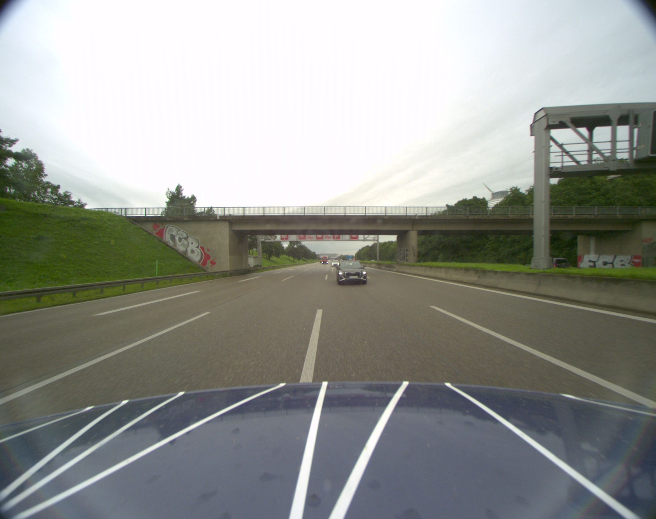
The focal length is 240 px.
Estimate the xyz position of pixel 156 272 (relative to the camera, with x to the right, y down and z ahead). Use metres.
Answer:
(-15.31, 1.14, 21.17)

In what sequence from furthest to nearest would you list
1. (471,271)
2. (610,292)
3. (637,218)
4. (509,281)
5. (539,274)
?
(637,218), (471,271), (509,281), (539,274), (610,292)

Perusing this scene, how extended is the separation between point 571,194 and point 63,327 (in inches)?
2214

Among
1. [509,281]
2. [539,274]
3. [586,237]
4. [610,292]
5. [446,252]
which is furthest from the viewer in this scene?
[446,252]

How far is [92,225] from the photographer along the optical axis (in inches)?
884

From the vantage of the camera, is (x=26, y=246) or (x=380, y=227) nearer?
(x=26, y=246)

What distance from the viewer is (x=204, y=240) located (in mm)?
28364

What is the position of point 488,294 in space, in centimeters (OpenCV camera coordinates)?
(656, 146, 983)

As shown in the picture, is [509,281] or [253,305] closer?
[253,305]

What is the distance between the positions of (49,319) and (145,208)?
25.1 meters

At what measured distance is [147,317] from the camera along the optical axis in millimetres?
7616

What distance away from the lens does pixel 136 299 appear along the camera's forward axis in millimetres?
11720

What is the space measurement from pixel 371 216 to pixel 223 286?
697 inches

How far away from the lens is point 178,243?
93.3 ft

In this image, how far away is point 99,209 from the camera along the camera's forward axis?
28147 mm

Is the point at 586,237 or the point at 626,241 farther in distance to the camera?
the point at 586,237

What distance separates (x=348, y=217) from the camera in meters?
27.6

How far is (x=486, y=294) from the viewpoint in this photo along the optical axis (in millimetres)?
9905

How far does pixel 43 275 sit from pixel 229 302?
16159 millimetres

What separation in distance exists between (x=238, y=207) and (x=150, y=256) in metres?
10.1

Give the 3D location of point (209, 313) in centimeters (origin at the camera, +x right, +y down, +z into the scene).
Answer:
(-399, 181, 800)

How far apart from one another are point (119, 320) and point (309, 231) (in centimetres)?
2504

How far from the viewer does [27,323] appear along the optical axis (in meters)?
7.28
